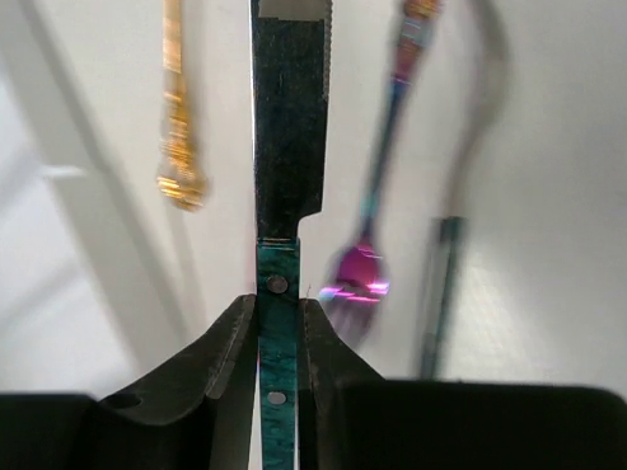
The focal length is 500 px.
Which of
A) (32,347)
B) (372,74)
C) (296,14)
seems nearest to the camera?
(296,14)

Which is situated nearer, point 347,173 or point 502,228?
point 502,228

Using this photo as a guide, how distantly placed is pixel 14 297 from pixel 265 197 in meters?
0.387

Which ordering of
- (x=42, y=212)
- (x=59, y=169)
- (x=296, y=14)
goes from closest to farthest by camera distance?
(x=296, y=14) → (x=59, y=169) → (x=42, y=212)

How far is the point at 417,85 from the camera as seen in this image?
0.208 metres

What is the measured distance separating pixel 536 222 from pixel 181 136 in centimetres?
18.5

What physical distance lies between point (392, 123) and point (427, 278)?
70 millimetres

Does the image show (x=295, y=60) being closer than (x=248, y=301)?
Yes

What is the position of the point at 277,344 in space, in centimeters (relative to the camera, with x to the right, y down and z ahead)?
(-1.0, 3.0, 13.4)

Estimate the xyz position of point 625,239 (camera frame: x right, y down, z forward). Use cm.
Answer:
(11.2, 0.2, 18.1)

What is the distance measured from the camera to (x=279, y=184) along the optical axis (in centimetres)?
11.8

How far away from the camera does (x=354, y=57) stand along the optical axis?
22.0cm

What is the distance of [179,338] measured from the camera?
0.990 ft

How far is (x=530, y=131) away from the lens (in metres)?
0.190

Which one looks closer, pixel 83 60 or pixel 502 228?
pixel 502 228

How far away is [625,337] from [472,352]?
0.058 meters

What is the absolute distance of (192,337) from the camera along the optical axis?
12.08 inches

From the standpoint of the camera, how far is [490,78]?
19.4cm

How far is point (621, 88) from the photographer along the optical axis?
0.173m

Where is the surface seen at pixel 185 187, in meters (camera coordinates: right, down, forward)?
(-0.074, -0.027, 0.285)

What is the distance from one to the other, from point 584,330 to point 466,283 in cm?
4.8

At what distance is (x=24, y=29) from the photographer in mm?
313

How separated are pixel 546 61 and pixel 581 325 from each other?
10.0cm
